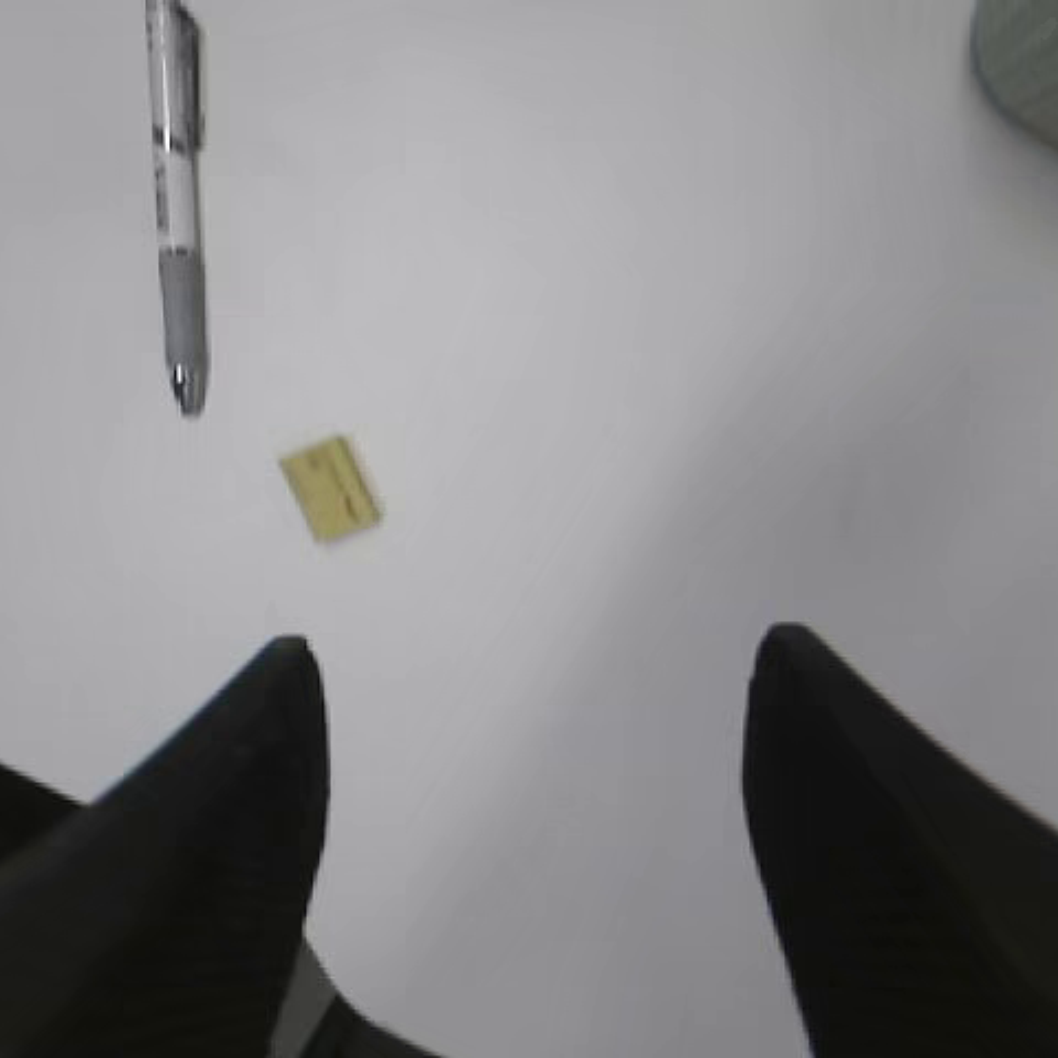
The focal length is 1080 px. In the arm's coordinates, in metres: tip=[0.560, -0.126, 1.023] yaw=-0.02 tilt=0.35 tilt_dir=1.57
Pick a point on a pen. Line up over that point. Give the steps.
Pen: at (177, 93)
Where the gripper would land: (532, 510)
Gap right in the picture ≈ -0.110 m
Gap up in the picture ≈ 0.132 m
Picture right, in the arm's axes = (cos(yaw), sin(yaw)) = (cos(-0.02), sin(-0.02)) = (1.000, -0.020)
Picture up, in the arm's axes = (-sin(yaw), cos(yaw)) = (0.020, 1.000)
Move = gap right * picture right + gap up * picture up = -0.110 * (1.000, -0.020) + 0.132 * (0.020, 1.000) = (-0.107, 0.134) m
Target = tip + move = (0.560, -0.126) + (-0.107, 0.134) = (0.453, 0.008) m
Length of the move = sqrt((-0.107)^2 + 0.134^2) = 0.171 m
Lined up already (within 0.02 m)? 0.171 >= 0.02, so no
